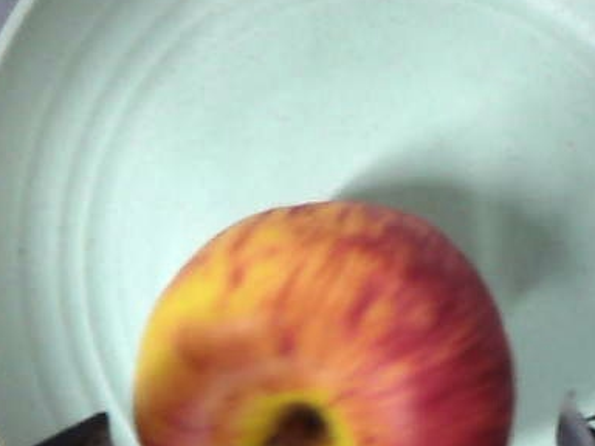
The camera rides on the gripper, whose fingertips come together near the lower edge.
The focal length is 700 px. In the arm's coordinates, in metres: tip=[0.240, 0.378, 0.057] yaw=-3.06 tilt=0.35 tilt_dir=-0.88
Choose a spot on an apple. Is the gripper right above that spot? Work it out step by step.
Apple: pixel (326, 403)
Going straight down, the gripper lands at: (340, 433)
Gap right in the image ≈ 0.002 m
Gap up in the image ≈ 0.012 m
Image right, in the arm's axes = (cos(yaw), sin(yaw)) = (cos(-3.06), sin(-3.06)) = (-0.997, -0.082)
Image up, in the arm's axes = (-sin(yaw), cos(yaw)) = (0.082, -0.997)
Move = gap right · image right + gap up · image up = 0.002 · (-0.997, -0.082) + 0.012 · (0.082, -0.997) = (-0.001, -0.012) m
New position = tip + move = (0.240, 0.378) + (-0.001, -0.012) = (0.239, 0.366) m
Distance to move = √((-0.001)² + (-0.012)²) = 0.012 m
Lined up (within 0.02 m)? 0.012 < 0.02, so yes
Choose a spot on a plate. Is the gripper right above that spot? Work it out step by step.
Plate: pixel (454, 116)
Going straight down, the gripper lands at: (340, 433)
Gap right in the image ≈ 0.018 m
Gap up in the image ≈ 0.066 m
Image right, in the arm's axes = (cos(yaw), sin(yaw)) = (cos(-3.06), sin(-3.06)) = (-0.997, -0.082)
Image up, in the arm's axes = (-sin(yaw), cos(yaw)) = (0.082, -0.997)
Move = gap right · image right + gap up · image up = 0.018 · (-0.997, -0.082) + 0.066 · (0.082, -0.997) = (-0.013, -0.067) m
New position = tip + move = (0.240, 0.378) + (-0.013, -0.067) = (0.227, 0.311) m
Distance to move = √((-0.013)² + (-0.067)²) = 0.068 m
Lined up (within 0.02 m)? 0.068 ≥ 0.02, so no
